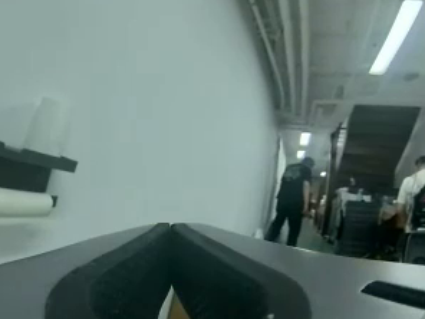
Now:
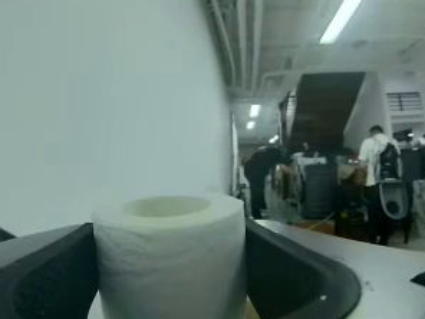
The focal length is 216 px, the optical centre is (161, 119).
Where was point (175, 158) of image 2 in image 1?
[200, 164]
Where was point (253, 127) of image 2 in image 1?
[303, 156]
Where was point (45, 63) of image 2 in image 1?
[105, 78]
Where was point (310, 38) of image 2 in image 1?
[360, 67]
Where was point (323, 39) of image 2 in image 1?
[373, 69]
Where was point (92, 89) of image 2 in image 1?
[134, 97]
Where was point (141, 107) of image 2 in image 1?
[171, 114]
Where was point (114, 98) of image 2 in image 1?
[149, 105]
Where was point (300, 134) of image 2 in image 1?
[349, 168]
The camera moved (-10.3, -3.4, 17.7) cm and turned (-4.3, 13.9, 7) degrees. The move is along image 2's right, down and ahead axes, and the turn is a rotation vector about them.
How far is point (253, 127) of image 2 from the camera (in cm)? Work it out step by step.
Match in image 1: (303, 156)
Lens distortion: too large to triangulate
Depth by eye ≈ 533.4 cm
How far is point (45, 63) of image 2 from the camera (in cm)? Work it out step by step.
Match in image 1: (105, 78)
Lens distortion: too large to triangulate
Depth by eye ≈ 29.3 cm
